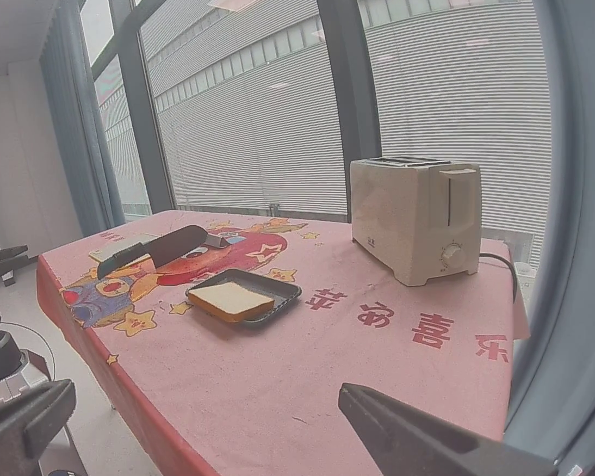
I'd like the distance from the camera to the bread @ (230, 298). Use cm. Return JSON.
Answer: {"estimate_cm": 35.7}
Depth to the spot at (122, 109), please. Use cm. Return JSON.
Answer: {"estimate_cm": 180.1}
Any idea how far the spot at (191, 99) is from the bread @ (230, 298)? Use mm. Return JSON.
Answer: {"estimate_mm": 1407}
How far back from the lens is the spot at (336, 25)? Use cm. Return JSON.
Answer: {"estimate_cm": 79.9}
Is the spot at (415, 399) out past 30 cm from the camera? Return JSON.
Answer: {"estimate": false}
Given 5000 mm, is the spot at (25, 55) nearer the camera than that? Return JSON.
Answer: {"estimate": true}
